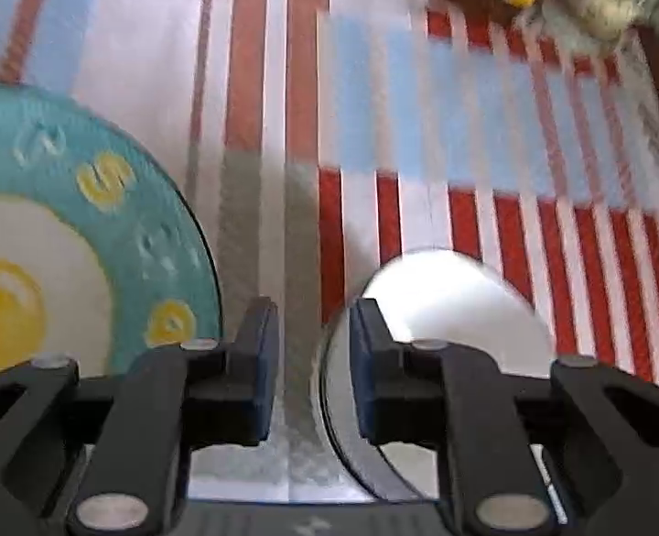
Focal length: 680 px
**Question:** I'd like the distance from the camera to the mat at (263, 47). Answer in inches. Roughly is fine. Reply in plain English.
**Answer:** The mat at (263, 47) appears at a camera distance of 15 inches.

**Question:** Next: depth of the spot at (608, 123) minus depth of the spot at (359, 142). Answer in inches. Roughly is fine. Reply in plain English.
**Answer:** The extra depth of the spot at (608, 123) over the spot at (359, 142) is 3 inches.

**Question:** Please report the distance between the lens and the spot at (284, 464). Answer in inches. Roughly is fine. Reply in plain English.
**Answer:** The distance between the camera and the spot at (284, 464) comes out to 13 inches.

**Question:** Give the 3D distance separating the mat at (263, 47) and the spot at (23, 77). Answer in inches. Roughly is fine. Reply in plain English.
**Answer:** Straight-line distance, the mat at (263, 47) to the spot at (23, 77): 6 inches.

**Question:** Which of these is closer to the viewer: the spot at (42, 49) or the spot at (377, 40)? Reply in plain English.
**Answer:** Comparing the spot at (42, 49) with the spot at (377, 40), the nearer to the camera is the spot at (42, 49).

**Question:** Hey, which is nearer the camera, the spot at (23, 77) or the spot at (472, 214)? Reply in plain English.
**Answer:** In the depth comparison of the spot at (23, 77) and the spot at (472, 214), the closer one is the spot at (23, 77).

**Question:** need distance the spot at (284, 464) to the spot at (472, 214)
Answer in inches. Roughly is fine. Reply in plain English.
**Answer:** The spot at (284, 464) and the spot at (472, 214) are 7 inches apart.

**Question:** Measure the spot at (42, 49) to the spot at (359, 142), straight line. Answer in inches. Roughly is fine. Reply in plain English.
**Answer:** The vector from the spot at (42, 49) to the spot at (359, 142) has a length of 7 inches.

